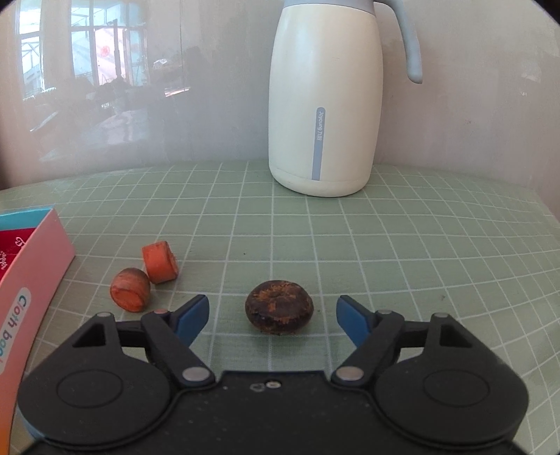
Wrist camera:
What is the depth value of the grey handle at pixel column 413, row 52?
=> 7.6 inches.
What is the depth value of the dark brown round fruit at pixel column 279, row 310?
=> 5.6 inches.
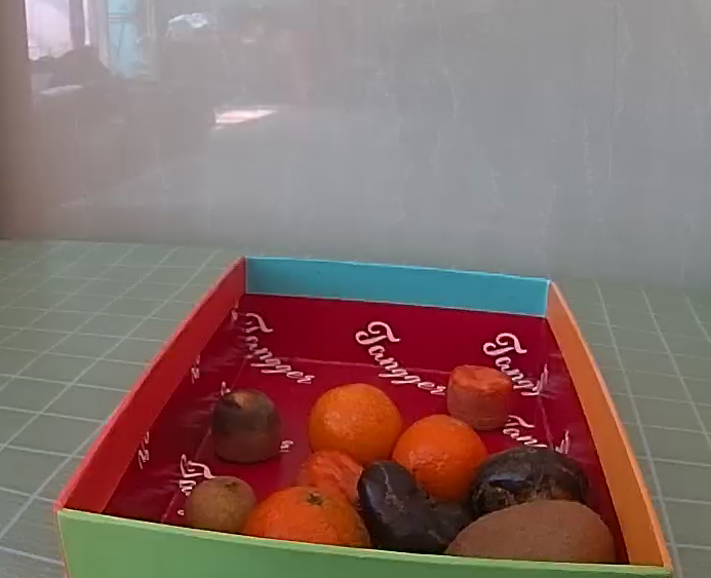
What is the depth value of pixel column 602, row 534?
=> 8.5 inches.
What is the depth value of pixel column 216, row 323?
=> 14.1 inches.
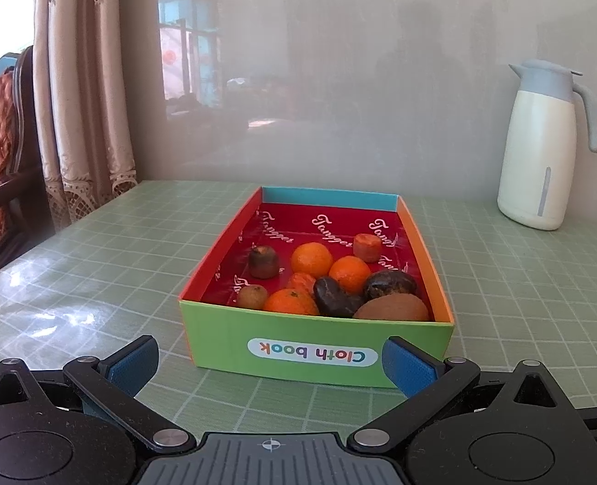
What is the depth value of the colourful cardboard box at pixel column 313, row 355?
=> 7.8 inches.
What is the depth value of the large kiwi at pixel column 392, row 309?
=> 8.5 inches.
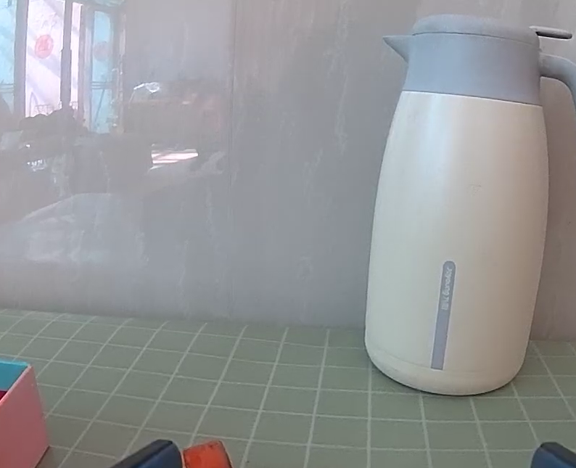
What is the depth value of the white jug at pixel column 462, row 233?
=> 13.3 inches.
What is the depth value of pixel column 341, row 313?
=> 19.7 inches.
